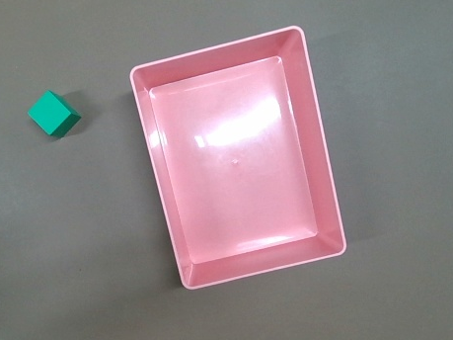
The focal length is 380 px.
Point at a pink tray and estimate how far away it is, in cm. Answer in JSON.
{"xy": [230, 110], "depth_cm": 61.3}
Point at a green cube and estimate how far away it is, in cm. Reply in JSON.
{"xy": [52, 114], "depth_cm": 57.6}
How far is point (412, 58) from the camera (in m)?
0.597
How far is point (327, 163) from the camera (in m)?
0.533
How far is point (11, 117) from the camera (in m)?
0.624
